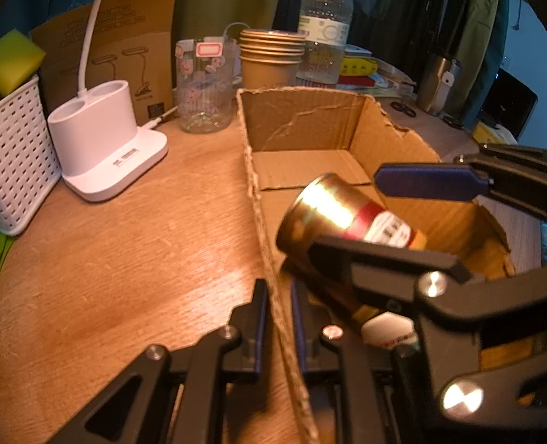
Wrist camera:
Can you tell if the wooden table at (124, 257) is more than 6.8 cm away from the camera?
Yes

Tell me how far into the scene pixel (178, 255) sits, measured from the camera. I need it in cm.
About 14.2 cm

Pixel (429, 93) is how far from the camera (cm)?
About 39.1 cm

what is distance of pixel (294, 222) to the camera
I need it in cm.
About 11.1 cm

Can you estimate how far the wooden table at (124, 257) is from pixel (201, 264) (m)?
About 0.055 m

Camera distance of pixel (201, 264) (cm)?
About 14.0 cm

